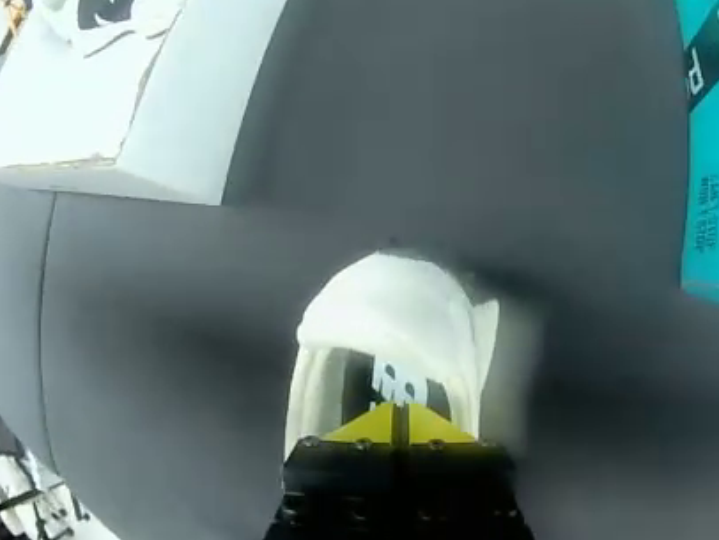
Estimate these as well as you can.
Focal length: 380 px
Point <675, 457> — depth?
16.2 cm
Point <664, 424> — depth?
16.7 cm
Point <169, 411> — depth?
25.5 cm
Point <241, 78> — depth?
22.9 cm
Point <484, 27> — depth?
20.5 cm
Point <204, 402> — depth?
24.6 cm
